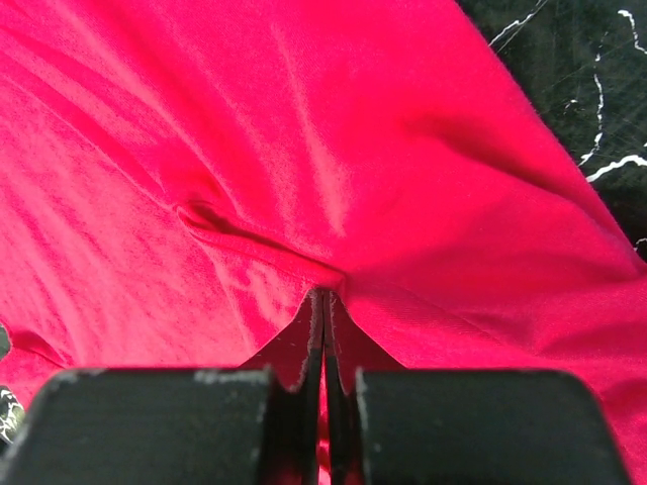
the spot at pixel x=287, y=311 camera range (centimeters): 16
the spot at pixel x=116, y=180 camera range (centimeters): 17
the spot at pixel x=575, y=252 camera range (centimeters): 11
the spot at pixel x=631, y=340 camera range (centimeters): 11
